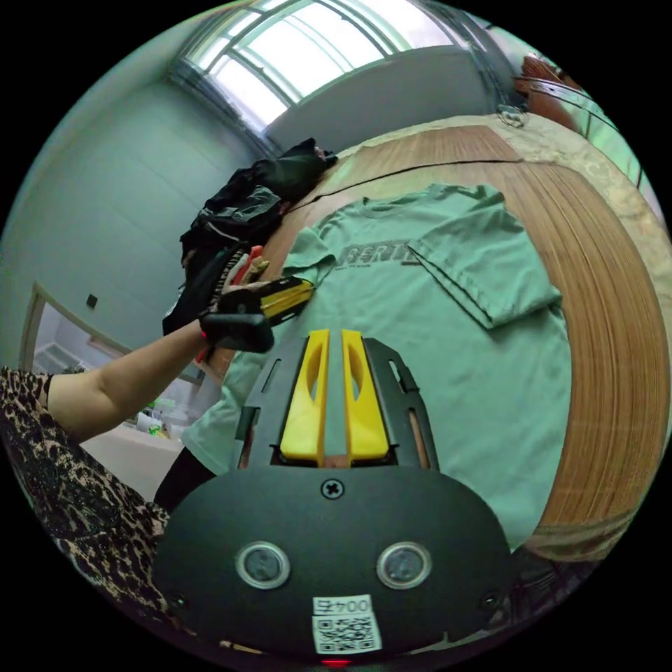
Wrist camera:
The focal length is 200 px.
Measured from the camera, the spot at pixel (x=267, y=232) is 0.776 m away.
The range from the camera to the spot at pixel (x=402, y=462) is 0.056 m.
The range from the camera to the spot at pixel (x=435, y=354) is 0.216 m.
The distance from the camera to the spot at pixel (x=444, y=306) comes out to 0.235 m.
